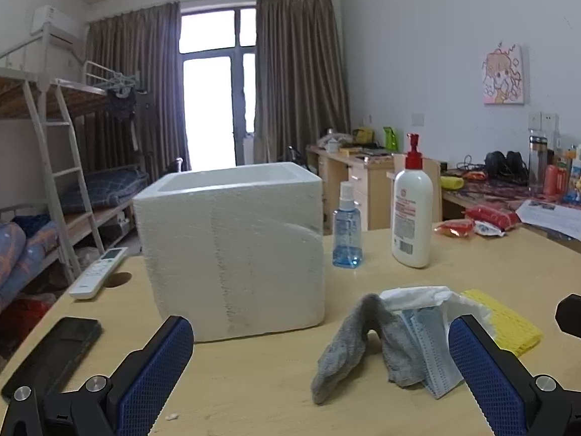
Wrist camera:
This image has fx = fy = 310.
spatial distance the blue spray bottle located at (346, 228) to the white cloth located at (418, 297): 246 mm
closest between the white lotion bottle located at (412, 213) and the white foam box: the white foam box
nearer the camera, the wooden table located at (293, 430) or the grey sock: the wooden table
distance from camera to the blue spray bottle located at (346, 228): 449 mm
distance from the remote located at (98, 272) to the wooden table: 407 mm
